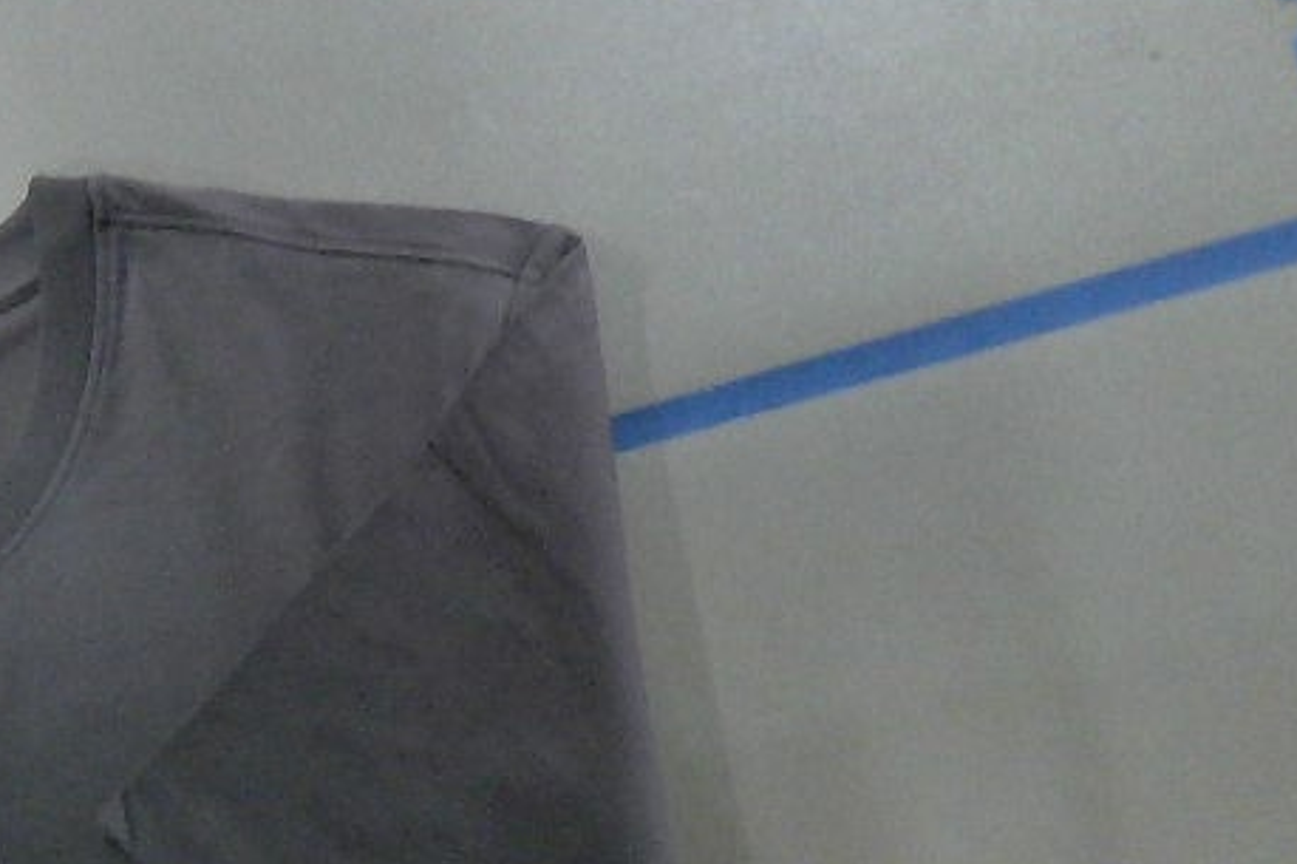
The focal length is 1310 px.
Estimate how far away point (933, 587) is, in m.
0.311
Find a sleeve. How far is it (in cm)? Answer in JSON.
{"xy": [403, 820], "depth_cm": 33.5}
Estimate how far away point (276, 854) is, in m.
0.343
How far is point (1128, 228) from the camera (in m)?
0.309
